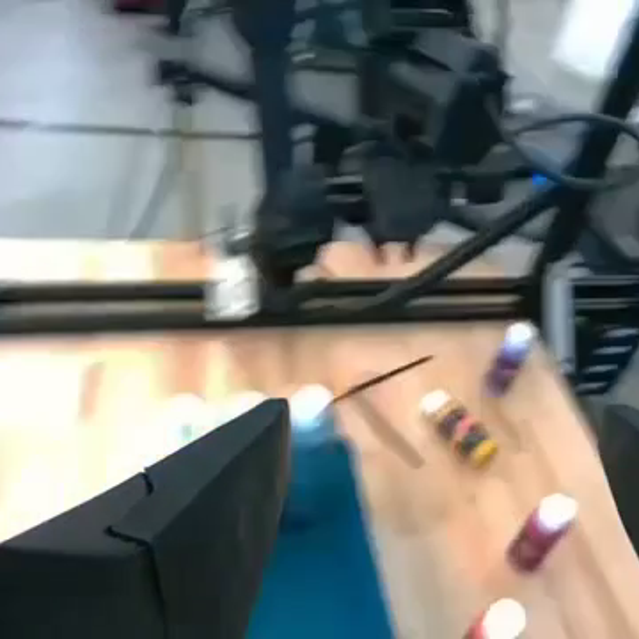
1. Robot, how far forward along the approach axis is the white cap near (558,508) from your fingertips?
Looks like 0.327 metres.
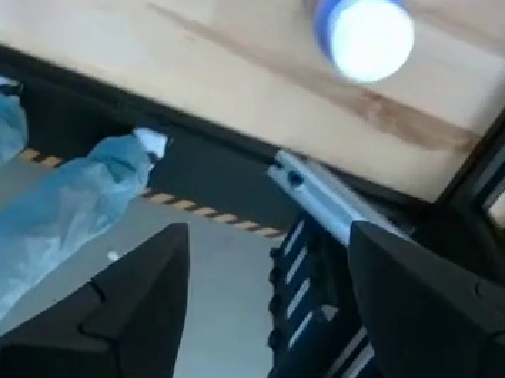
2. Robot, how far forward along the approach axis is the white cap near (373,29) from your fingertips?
Looks like 0.053 metres.
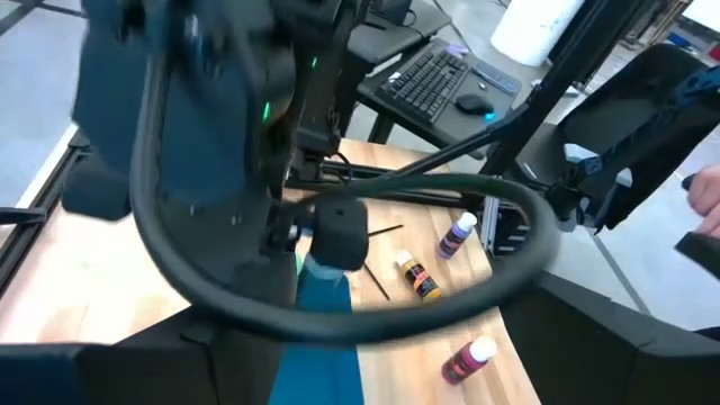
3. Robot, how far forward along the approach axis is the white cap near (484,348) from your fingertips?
Looks like 0.278 metres.
